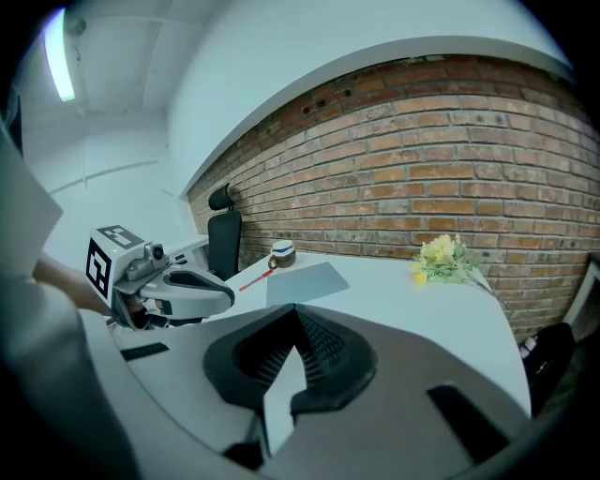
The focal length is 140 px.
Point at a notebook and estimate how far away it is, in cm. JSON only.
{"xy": [305, 281], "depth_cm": 42.2}
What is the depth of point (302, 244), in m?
0.779
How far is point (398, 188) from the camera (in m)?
0.423
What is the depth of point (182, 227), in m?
1.986
